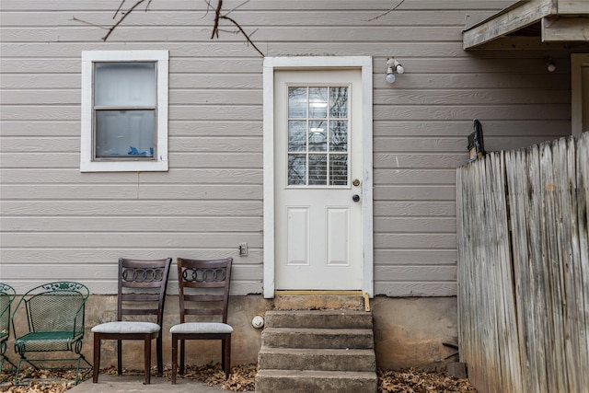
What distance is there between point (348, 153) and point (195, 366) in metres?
2.38

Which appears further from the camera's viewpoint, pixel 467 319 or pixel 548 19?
pixel 467 319

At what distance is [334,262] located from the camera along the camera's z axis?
200 inches

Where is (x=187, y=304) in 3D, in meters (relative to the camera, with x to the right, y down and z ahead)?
(-0.98, 0.98, 5.04)

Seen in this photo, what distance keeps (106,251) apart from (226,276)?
1147 mm

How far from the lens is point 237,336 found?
5.00 meters

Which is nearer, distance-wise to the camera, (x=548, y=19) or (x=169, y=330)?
(x=548, y=19)

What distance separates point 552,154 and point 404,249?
2.29 m

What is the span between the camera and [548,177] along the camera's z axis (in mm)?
2893

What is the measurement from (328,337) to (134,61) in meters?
3.02

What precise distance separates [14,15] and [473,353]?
5.03 metres

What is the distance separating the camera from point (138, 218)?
5.07 metres

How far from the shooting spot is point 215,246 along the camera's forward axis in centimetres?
504

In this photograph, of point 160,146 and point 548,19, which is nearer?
point 548,19

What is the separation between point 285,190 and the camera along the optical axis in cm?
512

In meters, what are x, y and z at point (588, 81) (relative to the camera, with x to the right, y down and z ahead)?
(2.75, -1.08, 5.18)

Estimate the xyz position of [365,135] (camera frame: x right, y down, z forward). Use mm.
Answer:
(645, -550, 5008)

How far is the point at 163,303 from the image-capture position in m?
4.95

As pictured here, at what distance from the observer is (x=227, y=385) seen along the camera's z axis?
4.49 metres

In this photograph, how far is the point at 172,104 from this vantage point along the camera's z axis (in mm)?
5074

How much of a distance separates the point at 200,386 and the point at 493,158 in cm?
286
